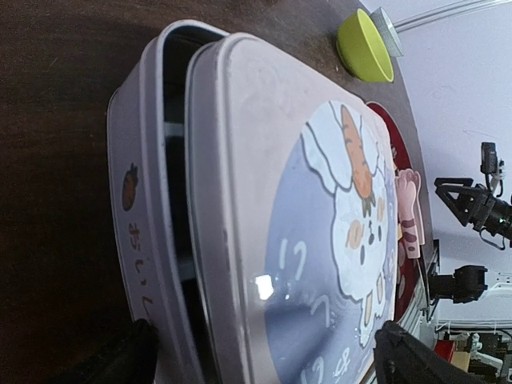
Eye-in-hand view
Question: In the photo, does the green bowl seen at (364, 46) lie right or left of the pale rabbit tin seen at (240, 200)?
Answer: right

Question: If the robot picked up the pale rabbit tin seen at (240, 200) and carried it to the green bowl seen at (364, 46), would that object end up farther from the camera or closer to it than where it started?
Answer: farther

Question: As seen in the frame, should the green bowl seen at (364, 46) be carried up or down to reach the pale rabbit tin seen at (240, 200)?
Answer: down

